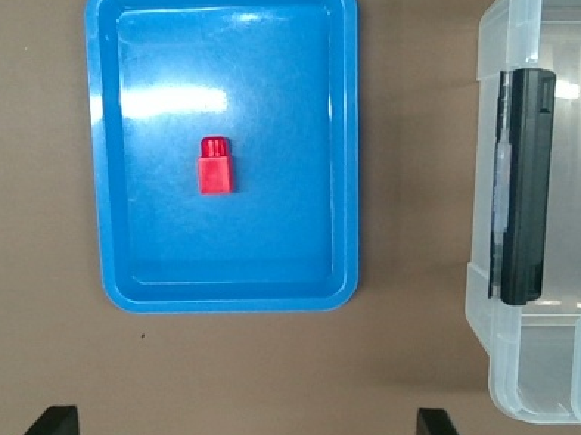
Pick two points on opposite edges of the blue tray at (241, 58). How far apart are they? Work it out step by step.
Real size: about 26.4 cm
Opposite edges: (93, 145), (357, 141)
Apparent size = sqrt((357 - 93)^2 + (145 - 141)^2) = 264 px
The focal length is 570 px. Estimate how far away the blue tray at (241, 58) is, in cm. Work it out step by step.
Depth = focal length * real size / apparent size = 570 * 26.4 / 264 = 57.0 cm
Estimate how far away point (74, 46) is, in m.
0.582
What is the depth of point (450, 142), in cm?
59.4
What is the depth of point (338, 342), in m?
0.630
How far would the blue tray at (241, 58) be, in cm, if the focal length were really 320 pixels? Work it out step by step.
Depth = focal length * real size / apparent size = 320 * 26.4 / 264 = 32.0 cm
